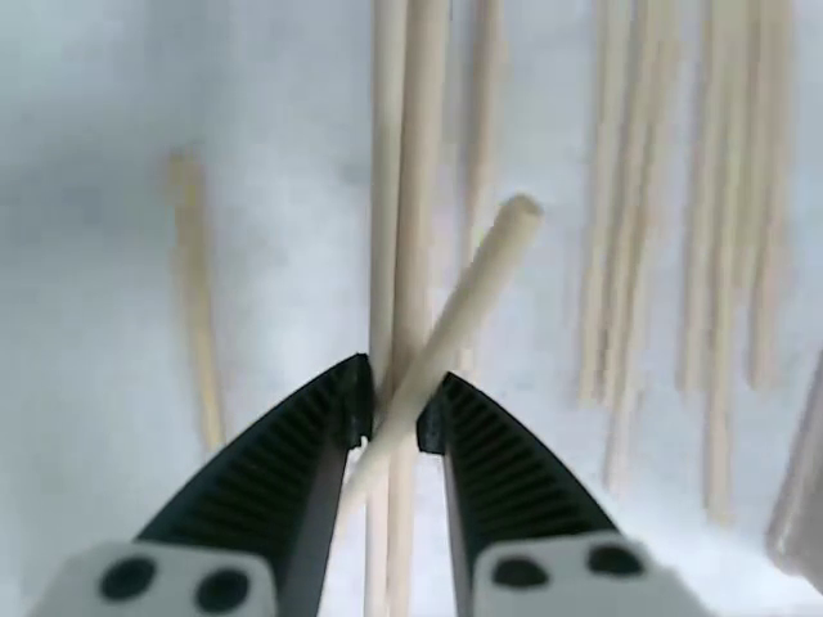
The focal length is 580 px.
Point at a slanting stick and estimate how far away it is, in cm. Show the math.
Location: (187, 192)
Edges: (183, 154), (207, 447)
Apparent size = √((207 - 183)² + (447 - 154)²) = 294 px
Actual size ≈ 8.8 cm
Distance = focal length × actual size / apparent size = 580 × 8.8 / 294 = 17.4 cm
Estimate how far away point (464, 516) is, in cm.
9.1
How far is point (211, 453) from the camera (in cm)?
18.2
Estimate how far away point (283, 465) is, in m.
0.099
